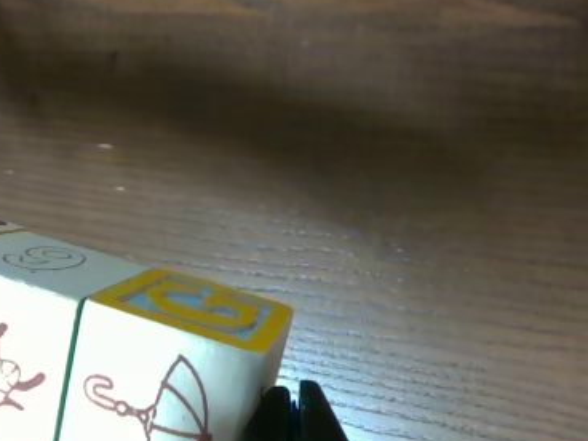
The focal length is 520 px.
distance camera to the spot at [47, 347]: 0.086 meters
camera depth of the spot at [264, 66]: 0.187 meters
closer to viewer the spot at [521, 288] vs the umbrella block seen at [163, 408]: the umbrella block seen at [163, 408]
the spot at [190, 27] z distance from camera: 0.192 meters
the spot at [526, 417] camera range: 0.168 meters
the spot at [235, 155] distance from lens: 0.188 meters
